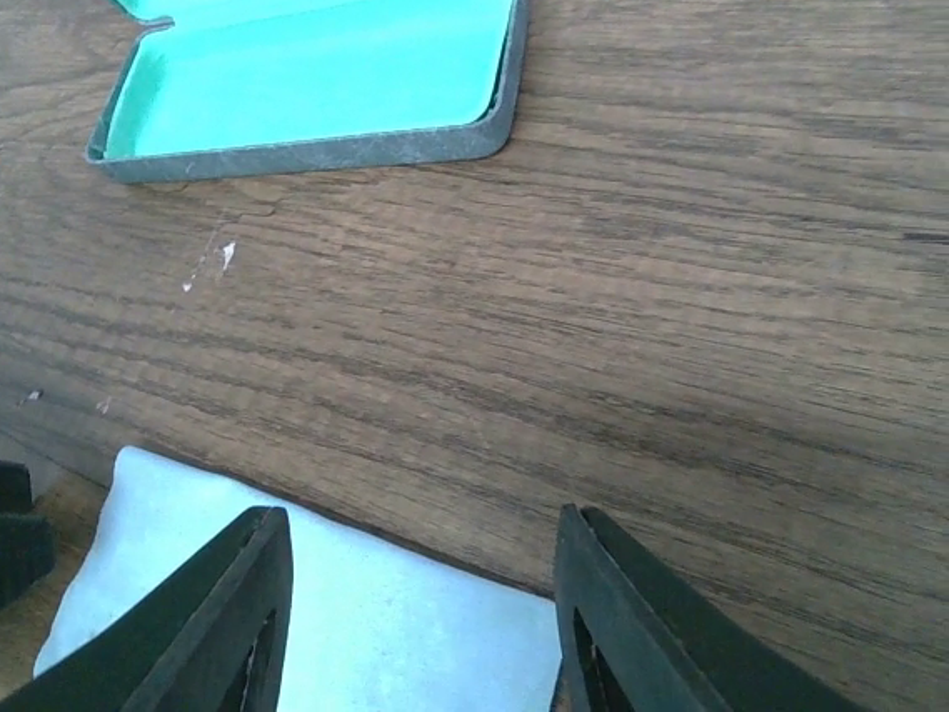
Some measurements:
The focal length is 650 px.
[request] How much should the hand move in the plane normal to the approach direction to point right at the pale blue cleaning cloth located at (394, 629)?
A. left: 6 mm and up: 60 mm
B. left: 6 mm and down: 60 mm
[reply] B
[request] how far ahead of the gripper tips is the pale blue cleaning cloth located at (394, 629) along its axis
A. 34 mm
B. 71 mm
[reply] A
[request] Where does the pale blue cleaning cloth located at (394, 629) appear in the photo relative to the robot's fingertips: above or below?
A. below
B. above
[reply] A
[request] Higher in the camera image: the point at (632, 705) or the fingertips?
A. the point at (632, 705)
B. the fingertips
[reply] B
